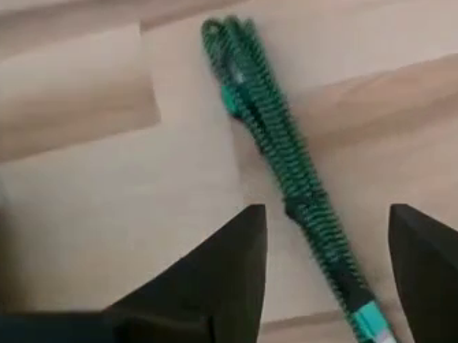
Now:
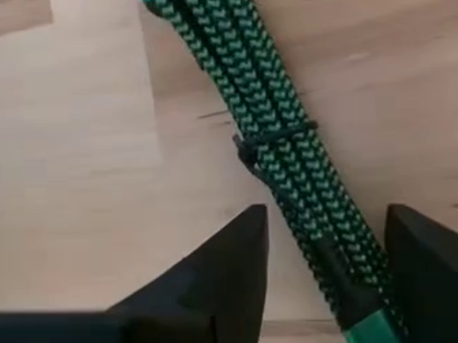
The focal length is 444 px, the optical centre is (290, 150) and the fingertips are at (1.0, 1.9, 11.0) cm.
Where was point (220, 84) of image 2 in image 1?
[274, 160]
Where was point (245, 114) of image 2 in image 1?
[289, 178]
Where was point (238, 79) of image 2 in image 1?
[286, 157]
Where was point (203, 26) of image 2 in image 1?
[264, 121]
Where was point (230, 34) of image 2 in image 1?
[279, 126]
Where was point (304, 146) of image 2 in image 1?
[324, 205]
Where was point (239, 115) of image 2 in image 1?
[285, 179]
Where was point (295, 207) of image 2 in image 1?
[321, 240]
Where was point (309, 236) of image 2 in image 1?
[328, 260]
